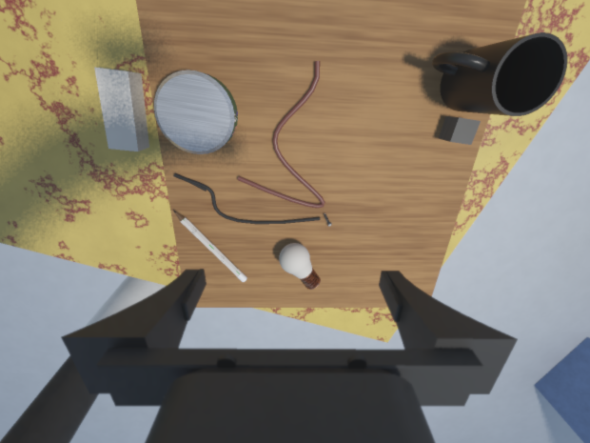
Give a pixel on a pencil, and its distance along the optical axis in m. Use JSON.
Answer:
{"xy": [210, 247], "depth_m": 0.391}

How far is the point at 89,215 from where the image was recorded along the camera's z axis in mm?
374

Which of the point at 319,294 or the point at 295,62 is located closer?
the point at 295,62

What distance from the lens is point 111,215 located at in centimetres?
37.6

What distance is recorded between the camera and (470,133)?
12.63 inches

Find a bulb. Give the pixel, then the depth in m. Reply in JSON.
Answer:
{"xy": [299, 265], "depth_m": 0.370}

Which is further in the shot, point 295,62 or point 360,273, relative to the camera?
point 360,273

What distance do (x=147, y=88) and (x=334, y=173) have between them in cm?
24.4

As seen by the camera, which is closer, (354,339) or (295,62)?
(295,62)

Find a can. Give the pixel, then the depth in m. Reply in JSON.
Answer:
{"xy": [195, 111], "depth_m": 0.292}

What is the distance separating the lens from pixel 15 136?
0.329 metres

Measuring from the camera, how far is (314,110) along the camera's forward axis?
32.9 centimetres

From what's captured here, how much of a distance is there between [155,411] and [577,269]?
8.850ft

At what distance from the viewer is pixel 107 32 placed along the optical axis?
290mm

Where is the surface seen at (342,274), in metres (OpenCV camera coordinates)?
(0.076, 0.085, 0.433)

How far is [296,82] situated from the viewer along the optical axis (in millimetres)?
316

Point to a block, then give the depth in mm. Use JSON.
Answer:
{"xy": [123, 109], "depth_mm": 294}

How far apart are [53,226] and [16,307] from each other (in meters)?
1.575

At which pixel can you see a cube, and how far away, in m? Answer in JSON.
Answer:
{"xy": [459, 130], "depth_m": 0.318}

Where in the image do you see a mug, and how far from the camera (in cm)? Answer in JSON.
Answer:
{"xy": [515, 79], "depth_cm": 29.1}

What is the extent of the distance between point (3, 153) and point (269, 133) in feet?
1.071

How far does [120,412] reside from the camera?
5.942 feet

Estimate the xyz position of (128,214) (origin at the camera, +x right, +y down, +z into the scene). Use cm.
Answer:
(-22.8, -0.9, 37.6)
